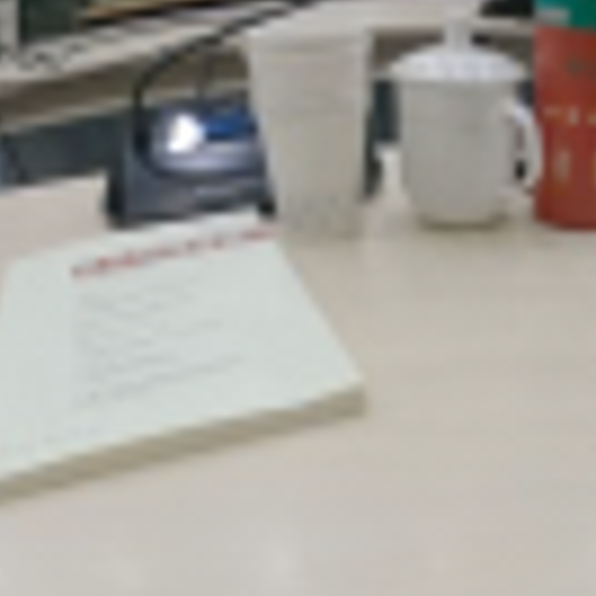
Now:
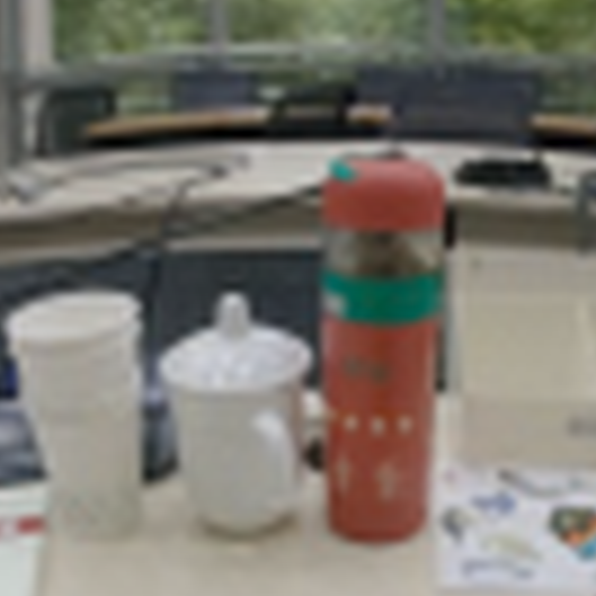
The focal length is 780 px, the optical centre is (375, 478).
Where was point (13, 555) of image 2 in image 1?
[251, 254]
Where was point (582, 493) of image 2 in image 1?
out of view
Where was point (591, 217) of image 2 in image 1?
out of view
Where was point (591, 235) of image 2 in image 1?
out of view
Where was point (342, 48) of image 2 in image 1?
out of view
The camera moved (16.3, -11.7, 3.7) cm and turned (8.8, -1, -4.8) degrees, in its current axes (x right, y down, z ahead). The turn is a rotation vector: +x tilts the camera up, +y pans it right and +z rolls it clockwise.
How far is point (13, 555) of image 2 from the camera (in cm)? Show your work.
Same point in image 1: (251, 254)
Lens distortion: too large to triangulate
Depth ≈ 43.8 cm
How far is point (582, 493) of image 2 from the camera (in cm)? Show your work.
Same point in image 1: out of view, so can't triangulate
Depth ≈ 53.1 cm
